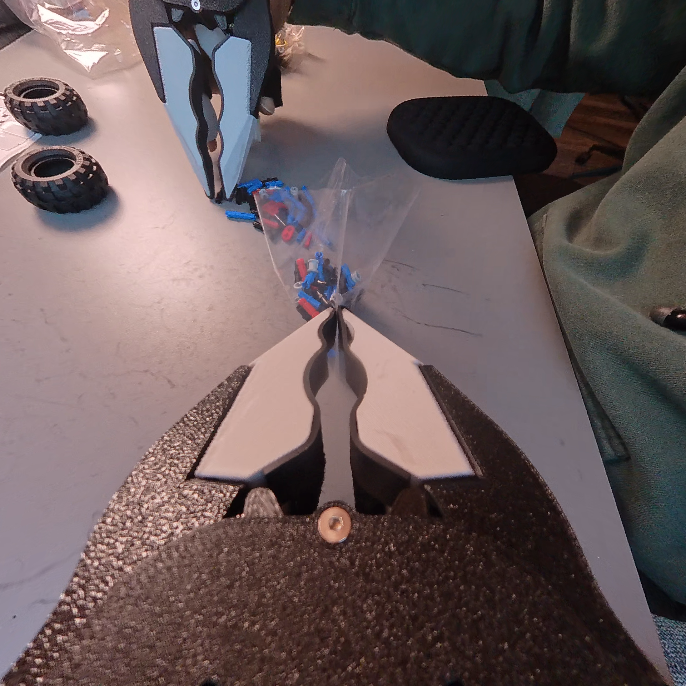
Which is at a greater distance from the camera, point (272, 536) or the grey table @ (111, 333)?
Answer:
The grey table @ (111, 333) is further.
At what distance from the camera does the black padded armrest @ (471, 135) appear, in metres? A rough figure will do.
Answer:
About 0.30 m.
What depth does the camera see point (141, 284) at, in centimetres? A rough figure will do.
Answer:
About 20 cm from the camera.
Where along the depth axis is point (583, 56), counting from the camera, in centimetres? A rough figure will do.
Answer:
Point (583, 56) sits about 27 cm away.
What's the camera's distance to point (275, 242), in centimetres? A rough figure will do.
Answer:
Its depth is about 23 cm.
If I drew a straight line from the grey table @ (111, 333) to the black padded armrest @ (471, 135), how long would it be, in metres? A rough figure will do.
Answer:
Around 0.37 m, point to point.
